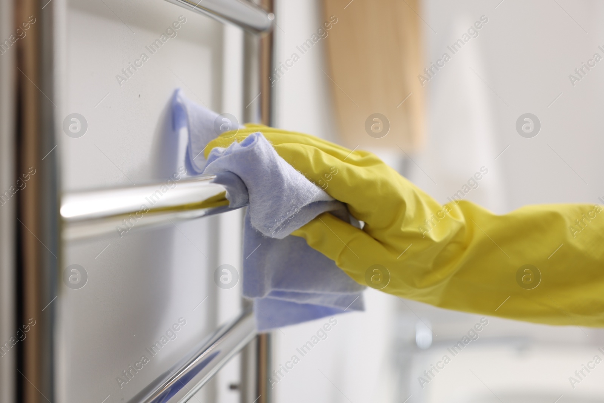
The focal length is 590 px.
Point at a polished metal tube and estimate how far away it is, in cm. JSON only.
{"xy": [139, 206], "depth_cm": 36.4}
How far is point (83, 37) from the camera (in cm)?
43.9
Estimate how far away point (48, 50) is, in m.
0.31
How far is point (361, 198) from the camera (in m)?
0.50
